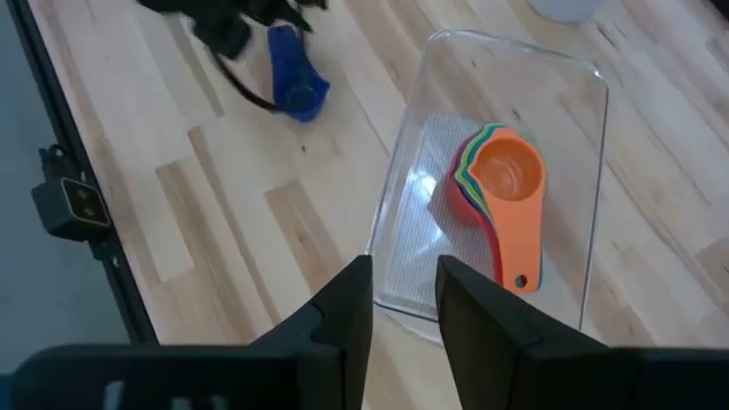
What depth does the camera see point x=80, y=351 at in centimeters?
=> Roughly 3 cm.
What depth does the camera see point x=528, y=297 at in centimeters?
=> Roughly 35 cm.
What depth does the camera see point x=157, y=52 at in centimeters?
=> Roughly 42 cm.
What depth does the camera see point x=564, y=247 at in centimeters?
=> Roughly 37 cm.
